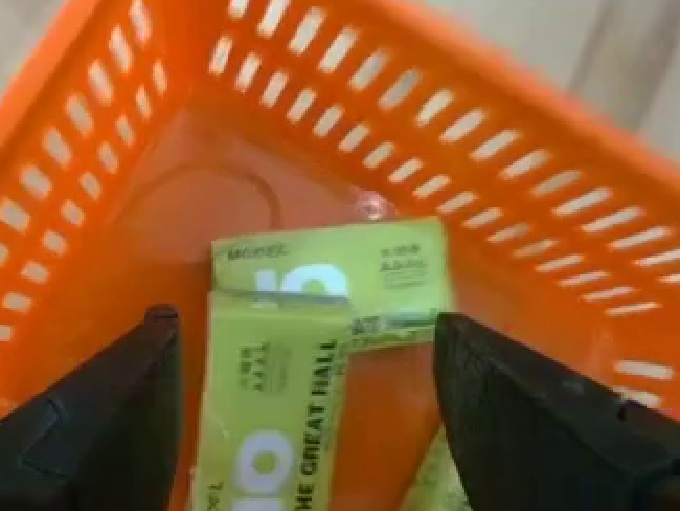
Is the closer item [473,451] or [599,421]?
[599,421]

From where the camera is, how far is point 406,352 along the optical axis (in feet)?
0.645

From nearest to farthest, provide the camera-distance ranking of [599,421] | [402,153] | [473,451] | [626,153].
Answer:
[599,421]
[473,451]
[626,153]
[402,153]

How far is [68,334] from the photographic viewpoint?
16.8 centimetres

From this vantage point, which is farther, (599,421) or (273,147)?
(273,147)

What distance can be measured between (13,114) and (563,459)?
101mm

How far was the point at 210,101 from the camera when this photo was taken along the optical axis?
185mm

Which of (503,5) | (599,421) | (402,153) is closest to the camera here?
(599,421)

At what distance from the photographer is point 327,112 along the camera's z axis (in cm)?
17.3

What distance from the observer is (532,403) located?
0.262ft

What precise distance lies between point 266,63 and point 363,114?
0.087 feet

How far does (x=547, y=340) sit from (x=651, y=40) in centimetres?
11.0

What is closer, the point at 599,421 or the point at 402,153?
the point at 599,421

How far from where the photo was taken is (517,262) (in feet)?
0.641

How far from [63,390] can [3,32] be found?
142mm

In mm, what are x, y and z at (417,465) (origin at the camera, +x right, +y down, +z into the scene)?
(20, 58, 194)

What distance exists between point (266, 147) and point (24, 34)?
7.5 centimetres

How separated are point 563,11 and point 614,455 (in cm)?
19.4

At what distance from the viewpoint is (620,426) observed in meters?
0.074

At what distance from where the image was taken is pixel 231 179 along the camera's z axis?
186 millimetres

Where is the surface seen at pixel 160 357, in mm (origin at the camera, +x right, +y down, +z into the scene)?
(-23, 13, 86)

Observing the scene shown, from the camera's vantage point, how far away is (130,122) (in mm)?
161

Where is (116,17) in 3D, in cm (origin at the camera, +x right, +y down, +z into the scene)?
(-4.5, -4.7, 12.8)
